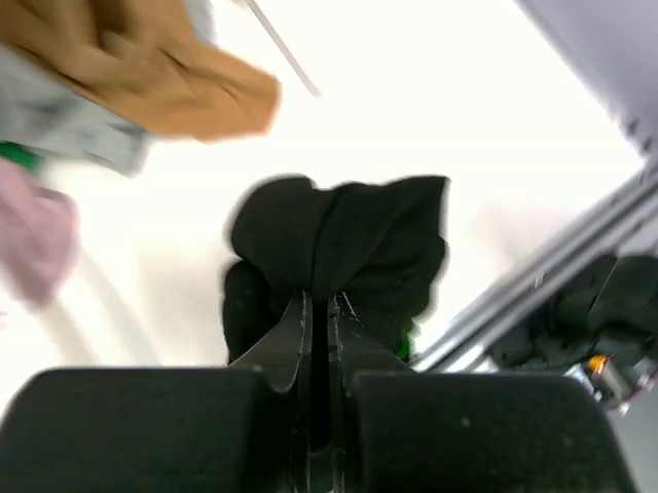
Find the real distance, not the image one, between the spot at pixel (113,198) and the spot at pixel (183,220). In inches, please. 2.9 inches
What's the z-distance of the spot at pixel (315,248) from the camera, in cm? 14.1 centimeters
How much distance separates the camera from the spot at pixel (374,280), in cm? 16.2 centimeters
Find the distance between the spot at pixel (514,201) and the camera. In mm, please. 468 millimeters
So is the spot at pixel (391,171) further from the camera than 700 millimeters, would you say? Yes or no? no
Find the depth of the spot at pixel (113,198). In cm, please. 41.1 centimeters
